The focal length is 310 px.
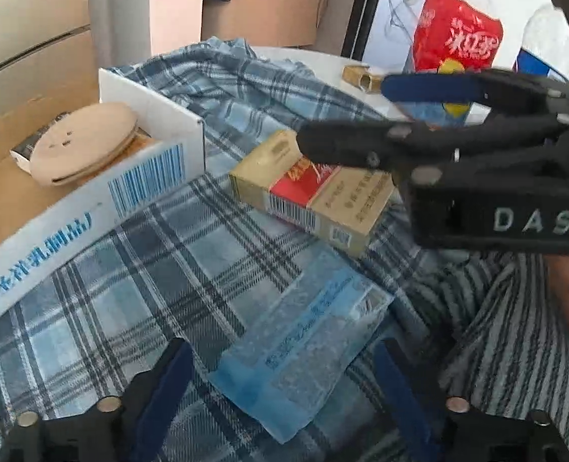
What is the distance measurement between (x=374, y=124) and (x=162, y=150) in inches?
4.47

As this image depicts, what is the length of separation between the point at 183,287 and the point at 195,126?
92mm

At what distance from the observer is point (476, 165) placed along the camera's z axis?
62 mm

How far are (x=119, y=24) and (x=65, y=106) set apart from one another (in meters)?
1.250

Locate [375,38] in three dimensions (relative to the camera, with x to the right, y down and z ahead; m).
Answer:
(0.562, -1.218, 1.609)

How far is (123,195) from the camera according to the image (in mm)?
153

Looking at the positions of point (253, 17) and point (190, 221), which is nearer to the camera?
point (190, 221)

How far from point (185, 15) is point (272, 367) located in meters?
1.329

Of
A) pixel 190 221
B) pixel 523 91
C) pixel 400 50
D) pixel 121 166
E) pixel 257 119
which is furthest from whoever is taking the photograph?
pixel 400 50

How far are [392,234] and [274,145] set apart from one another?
9.4cm

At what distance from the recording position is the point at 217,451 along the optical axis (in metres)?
0.099

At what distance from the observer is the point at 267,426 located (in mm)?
93

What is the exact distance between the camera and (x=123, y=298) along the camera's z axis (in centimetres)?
13.8

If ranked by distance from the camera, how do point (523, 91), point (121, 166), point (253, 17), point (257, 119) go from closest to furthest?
point (523, 91) < point (121, 166) < point (257, 119) < point (253, 17)

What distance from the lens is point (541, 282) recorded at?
121 millimetres

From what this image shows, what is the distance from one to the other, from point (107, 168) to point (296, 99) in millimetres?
159

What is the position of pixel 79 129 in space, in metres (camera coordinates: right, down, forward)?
(-0.139, -0.073, 0.170)

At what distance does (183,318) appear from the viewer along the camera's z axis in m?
0.137

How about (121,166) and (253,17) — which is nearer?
(121,166)

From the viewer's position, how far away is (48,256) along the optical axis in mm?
127

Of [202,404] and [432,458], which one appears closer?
[432,458]

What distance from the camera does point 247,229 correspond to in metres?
0.179

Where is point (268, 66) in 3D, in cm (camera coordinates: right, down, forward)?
(-1.4, -15.0, 25.2)
